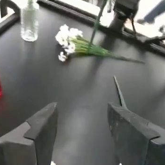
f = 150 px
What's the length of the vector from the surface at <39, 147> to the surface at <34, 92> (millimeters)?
358 mm

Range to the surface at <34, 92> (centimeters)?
40.2 cm

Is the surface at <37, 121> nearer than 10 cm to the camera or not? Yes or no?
Yes

